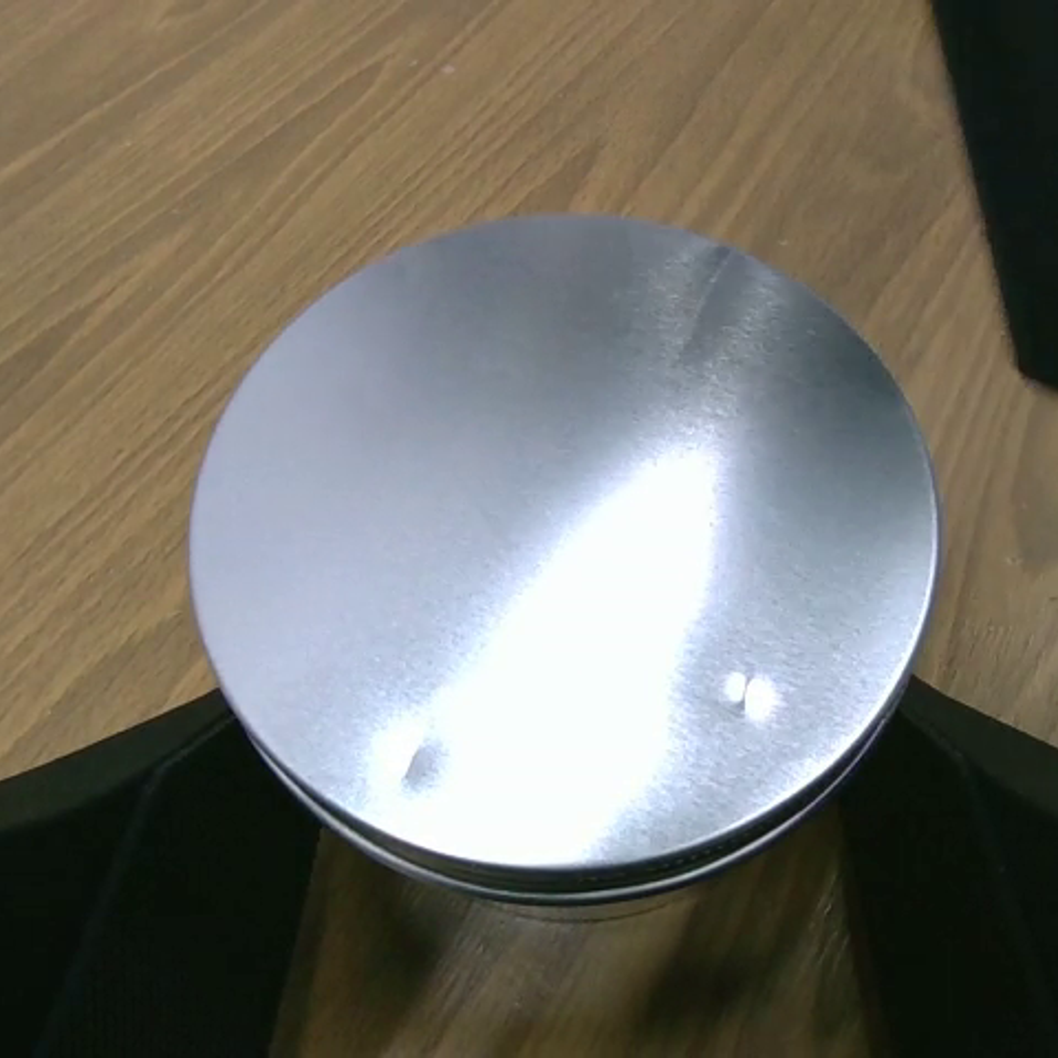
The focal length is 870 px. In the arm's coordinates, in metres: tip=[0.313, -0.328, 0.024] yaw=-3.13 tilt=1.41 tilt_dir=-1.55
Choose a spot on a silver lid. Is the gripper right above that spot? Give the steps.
Silver lid: pixel (565, 530)
Where the gripper would land: (581, 648)
Offset right in the image ≈ 0.004 m
Offset up in the image ≈ -0.012 m (measured in the arm's xy plane; from this camera angle, the point appears above the landing spot)
Image right, in the arm's axes = (cos(yaw), sin(yaw)) = (cos(-3.13), sin(-3.13)) = (-1.000, -0.012)
Image up, in the arm's axes = (-sin(yaw), cos(yaw)) = (0.012, -1.000)
Move = offset right · image right + offset up · image up = 0.004 · (-1.000, -0.012) + (-0.012) · (0.012, -1.000) = (-0.004, 0.012) m
Goal = tip + move = (0.313, -0.328) + (-0.004, 0.012) = (0.309, -0.316) m
Distance to move = √((-0.004)² + 0.012²) = 0.013 m
Lined up (within 0.02 m)? 0.013 < 0.02, so yes
